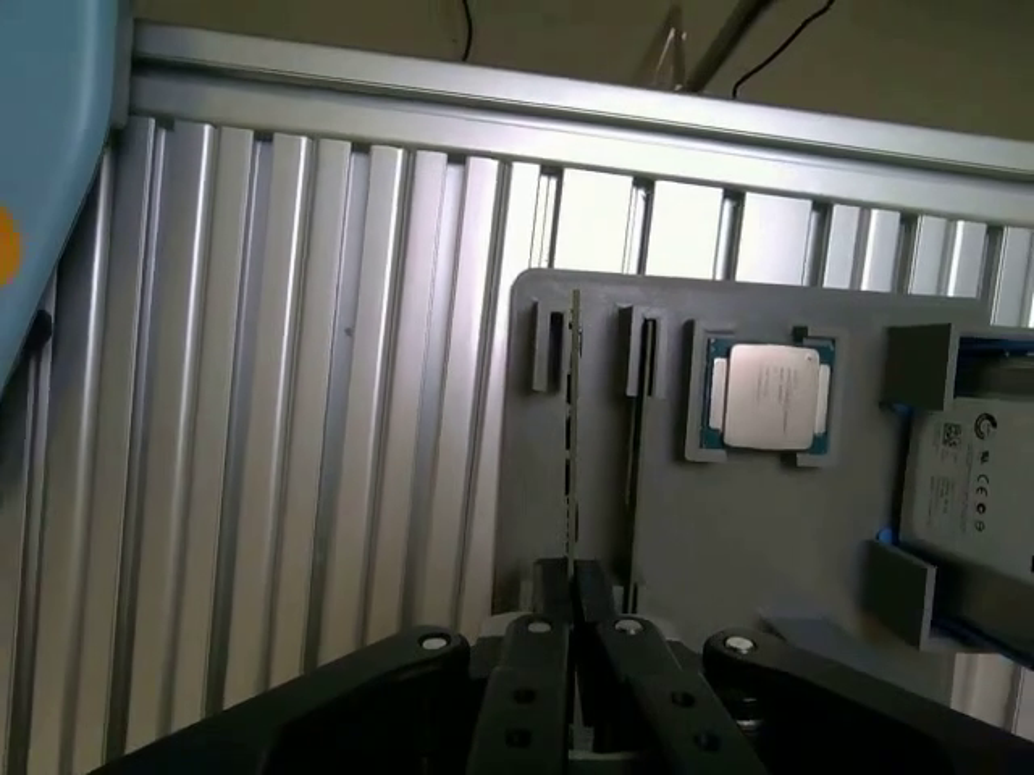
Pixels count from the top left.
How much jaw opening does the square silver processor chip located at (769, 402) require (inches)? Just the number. 1.5
